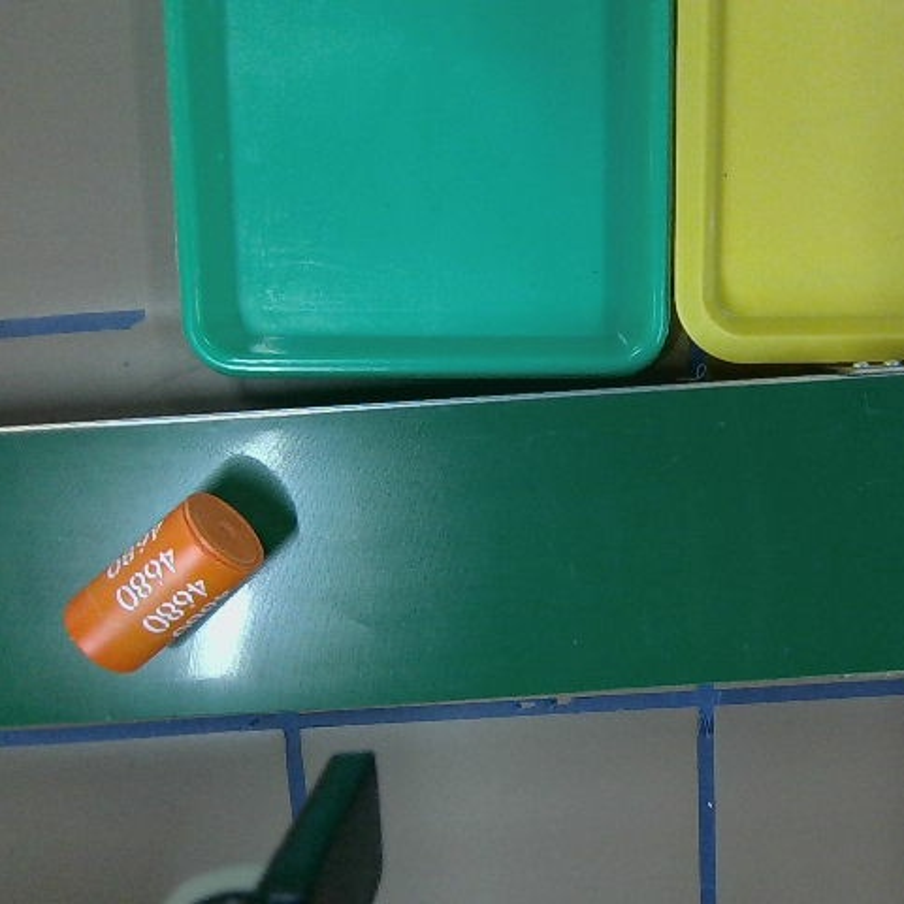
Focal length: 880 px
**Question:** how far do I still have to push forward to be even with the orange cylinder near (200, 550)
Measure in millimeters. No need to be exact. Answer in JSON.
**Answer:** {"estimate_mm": 240}

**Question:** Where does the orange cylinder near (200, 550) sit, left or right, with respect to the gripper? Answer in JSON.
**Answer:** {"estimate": "left"}

